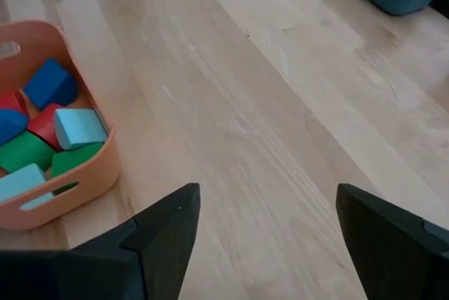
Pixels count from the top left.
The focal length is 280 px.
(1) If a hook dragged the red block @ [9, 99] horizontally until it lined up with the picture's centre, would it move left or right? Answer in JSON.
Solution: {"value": "right"}
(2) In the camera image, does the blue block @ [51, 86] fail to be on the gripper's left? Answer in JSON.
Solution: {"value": "no"}
